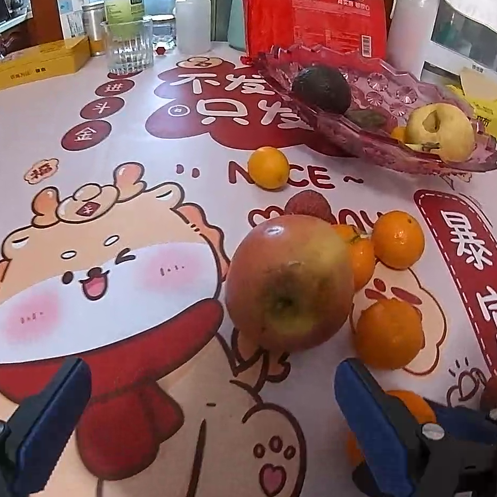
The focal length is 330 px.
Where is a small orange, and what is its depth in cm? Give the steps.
Position in the image: (267, 168)
Opposite edges: (247, 166), (289, 170)
Size in the image = √((289 - 247)² + (170 - 166)²) = 42 px
Real size ≈ 3.2 cm
Depth = focal length × real size / size in the image = 330 × 3.2 / 42 = 25.1 cm
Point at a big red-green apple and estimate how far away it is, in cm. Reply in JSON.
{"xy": [289, 285], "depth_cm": 13.4}
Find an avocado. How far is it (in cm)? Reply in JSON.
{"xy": [321, 89], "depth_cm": 23.8}
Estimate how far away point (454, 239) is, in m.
0.232
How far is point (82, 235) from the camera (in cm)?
22.4
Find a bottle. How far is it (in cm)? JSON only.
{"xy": [126, 2], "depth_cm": 40.8}
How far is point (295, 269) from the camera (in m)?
0.132
